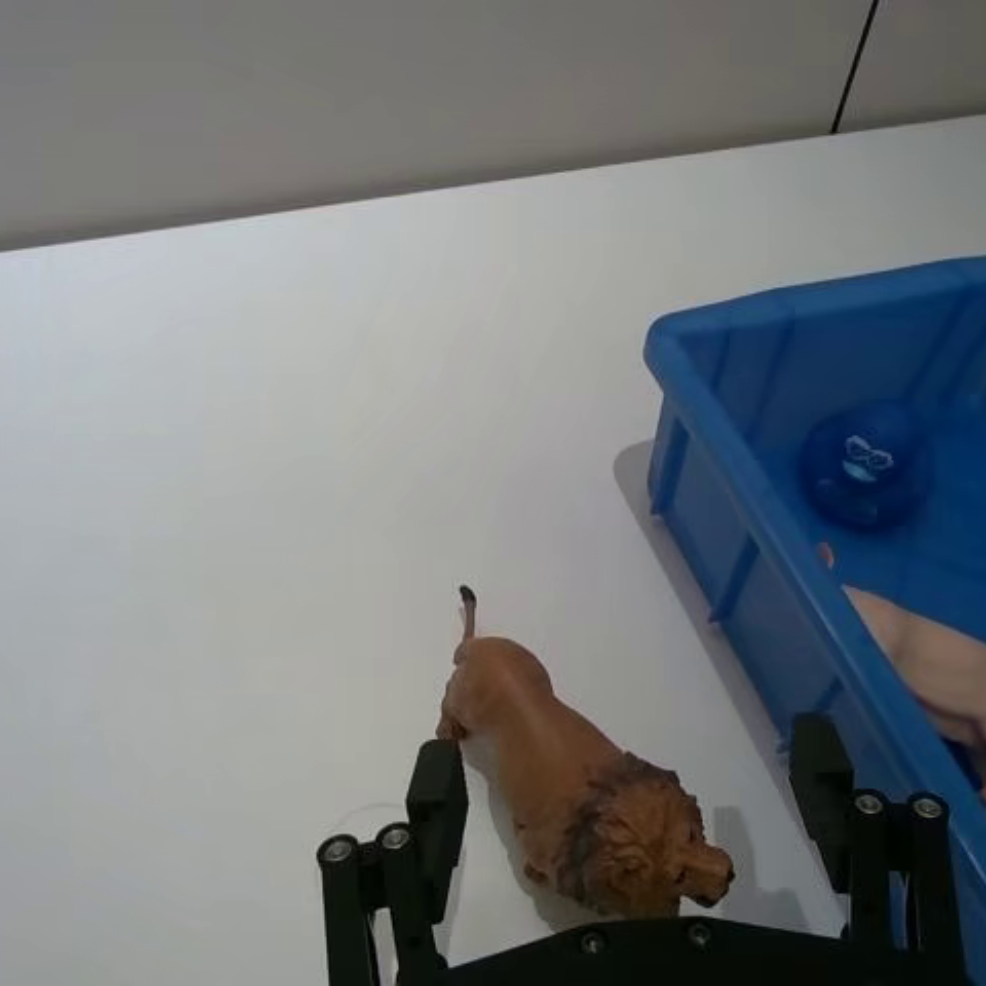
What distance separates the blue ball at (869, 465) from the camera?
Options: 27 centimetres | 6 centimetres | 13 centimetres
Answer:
27 centimetres
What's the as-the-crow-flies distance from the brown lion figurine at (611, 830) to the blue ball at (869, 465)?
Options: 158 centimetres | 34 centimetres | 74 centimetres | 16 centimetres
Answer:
16 centimetres
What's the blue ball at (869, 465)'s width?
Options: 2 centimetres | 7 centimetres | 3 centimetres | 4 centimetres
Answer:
4 centimetres
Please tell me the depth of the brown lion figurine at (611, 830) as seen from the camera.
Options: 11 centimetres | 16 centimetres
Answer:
16 centimetres
